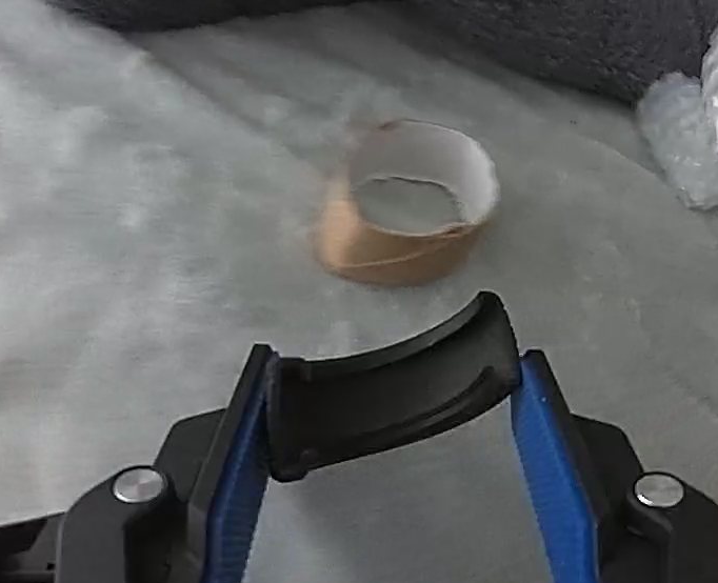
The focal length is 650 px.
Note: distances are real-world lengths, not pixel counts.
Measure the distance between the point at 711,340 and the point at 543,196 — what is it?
0.08m

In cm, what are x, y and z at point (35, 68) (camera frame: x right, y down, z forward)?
(-10.9, -7.0, 18.6)

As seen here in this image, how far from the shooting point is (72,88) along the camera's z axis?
0.18 m

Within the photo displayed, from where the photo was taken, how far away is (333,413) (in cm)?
11.5

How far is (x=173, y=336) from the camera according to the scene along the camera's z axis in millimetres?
149

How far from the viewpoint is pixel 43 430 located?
0.13m

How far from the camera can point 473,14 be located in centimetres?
22.4

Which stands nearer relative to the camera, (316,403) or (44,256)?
(316,403)

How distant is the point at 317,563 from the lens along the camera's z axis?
127mm

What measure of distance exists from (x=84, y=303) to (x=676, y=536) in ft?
0.44

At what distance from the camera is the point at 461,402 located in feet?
0.39

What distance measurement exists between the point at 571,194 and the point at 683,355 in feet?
0.24

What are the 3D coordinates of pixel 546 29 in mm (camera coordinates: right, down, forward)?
(73, -101, 229)

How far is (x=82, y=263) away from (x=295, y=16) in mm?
152

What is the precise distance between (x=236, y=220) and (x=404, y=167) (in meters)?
0.06

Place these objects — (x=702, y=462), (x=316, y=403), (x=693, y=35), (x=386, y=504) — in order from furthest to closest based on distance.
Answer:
(x=693, y=35)
(x=702, y=462)
(x=386, y=504)
(x=316, y=403)

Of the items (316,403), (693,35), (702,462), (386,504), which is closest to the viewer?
(316,403)

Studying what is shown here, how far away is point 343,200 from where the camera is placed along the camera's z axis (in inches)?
6.45

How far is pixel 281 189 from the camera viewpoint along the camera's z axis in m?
0.19

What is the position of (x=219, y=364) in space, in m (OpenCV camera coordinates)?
(-0.032, 0.017, 0.148)

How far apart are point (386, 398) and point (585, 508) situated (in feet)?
0.16

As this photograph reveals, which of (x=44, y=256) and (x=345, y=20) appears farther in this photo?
(x=345, y=20)

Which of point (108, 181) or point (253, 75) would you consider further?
point (253, 75)
